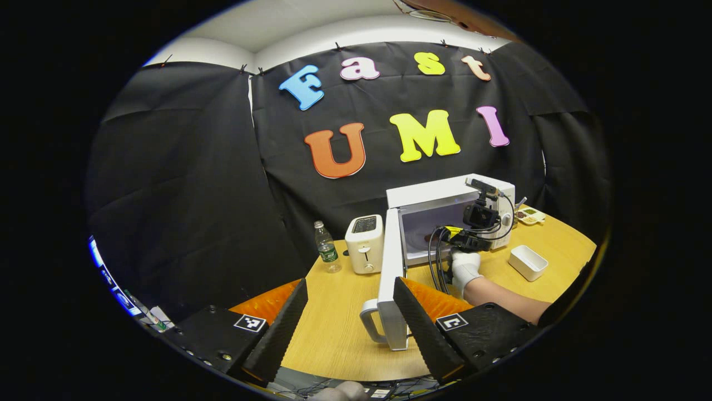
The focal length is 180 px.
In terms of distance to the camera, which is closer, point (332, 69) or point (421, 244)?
point (421, 244)

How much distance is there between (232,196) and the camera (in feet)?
2.12

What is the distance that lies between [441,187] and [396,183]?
12.55 inches

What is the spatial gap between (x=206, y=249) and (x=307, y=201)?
55.5 centimetres

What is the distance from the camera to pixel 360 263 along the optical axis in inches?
20.54

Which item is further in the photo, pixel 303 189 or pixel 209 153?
pixel 303 189

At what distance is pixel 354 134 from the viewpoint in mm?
814

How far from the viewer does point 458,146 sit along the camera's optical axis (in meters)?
0.78

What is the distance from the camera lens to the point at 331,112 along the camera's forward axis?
0.80 meters

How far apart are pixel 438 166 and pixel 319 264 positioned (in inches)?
30.16

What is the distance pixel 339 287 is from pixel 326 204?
0.49 m

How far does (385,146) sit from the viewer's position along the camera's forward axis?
0.82 meters

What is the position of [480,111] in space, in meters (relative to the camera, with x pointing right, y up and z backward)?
(0.728, 0.596, -0.693)

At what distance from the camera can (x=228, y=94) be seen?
575 mm

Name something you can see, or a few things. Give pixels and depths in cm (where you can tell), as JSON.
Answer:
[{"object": "handle", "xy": [370, 319]}, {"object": "white toaster", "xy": [364, 243], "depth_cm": 50.1}, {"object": "clear bottle", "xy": [326, 253]}, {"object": "small white tray", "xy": [529, 261]}]

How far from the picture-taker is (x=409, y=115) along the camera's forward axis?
77.5 centimetres

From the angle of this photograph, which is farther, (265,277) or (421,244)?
(265,277)

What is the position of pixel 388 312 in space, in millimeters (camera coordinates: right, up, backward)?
(38, -134, -155)
